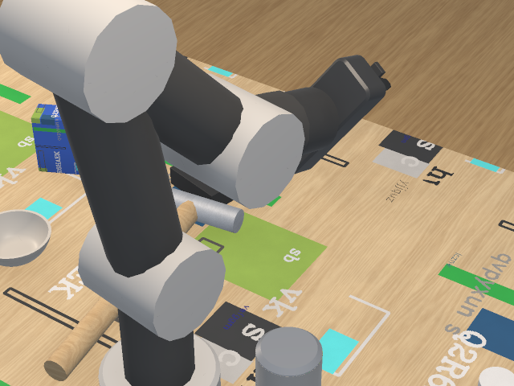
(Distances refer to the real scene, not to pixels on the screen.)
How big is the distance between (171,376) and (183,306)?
92 mm

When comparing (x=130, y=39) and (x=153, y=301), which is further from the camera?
(x=153, y=301)

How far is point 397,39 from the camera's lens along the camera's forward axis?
2892 mm

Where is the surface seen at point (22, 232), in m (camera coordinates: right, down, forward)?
(-0.249, 0.042, 1.176)

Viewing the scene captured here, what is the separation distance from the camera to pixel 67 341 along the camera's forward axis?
1.03m

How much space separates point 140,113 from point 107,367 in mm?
321

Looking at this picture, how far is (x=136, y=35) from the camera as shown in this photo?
0.71 metres

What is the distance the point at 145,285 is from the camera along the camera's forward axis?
0.87 metres

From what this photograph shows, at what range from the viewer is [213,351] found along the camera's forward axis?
1006 mm

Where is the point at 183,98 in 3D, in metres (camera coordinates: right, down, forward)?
(-0.053, -0.068, 0.793)

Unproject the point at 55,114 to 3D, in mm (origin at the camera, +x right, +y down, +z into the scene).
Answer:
(-224, -87, 1233)

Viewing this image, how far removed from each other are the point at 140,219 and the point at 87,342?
247 millimetres

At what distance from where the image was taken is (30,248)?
1161mm

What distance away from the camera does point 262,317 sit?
1.09 m

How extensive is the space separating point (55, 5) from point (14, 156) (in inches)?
23.99

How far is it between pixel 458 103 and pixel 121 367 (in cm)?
181.3

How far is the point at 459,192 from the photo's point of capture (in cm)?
124.4

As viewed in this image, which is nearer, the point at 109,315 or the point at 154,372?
the point at 154,372

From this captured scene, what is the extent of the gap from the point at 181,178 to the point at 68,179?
13.4cm

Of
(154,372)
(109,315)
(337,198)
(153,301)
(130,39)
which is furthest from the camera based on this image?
(337,198)

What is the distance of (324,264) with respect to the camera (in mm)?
1148

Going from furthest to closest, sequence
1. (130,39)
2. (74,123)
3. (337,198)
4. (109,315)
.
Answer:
(337,198) > (109,315) > (74,123) > (130,39)
